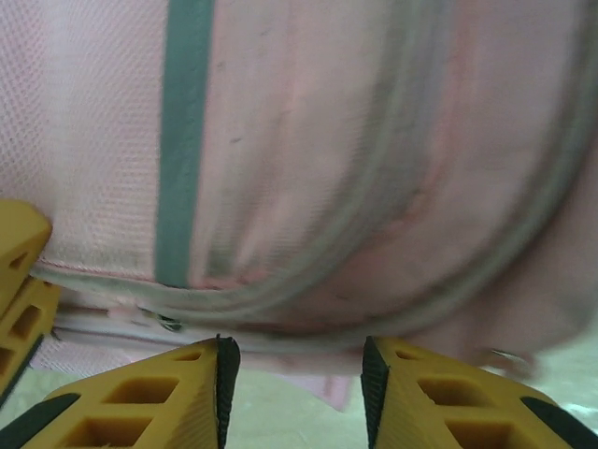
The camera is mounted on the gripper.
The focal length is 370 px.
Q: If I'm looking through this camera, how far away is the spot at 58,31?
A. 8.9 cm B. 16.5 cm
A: A
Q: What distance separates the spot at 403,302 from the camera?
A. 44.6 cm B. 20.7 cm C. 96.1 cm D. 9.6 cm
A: D
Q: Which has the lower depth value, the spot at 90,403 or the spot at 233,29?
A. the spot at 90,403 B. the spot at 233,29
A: A
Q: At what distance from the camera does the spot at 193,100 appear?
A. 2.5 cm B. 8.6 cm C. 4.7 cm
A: B
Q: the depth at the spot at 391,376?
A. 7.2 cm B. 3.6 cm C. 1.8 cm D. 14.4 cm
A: A
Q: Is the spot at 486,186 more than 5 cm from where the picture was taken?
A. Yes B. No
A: A
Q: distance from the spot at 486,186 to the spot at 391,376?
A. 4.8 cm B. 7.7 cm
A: A
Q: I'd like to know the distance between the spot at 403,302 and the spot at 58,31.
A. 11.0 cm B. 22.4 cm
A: A
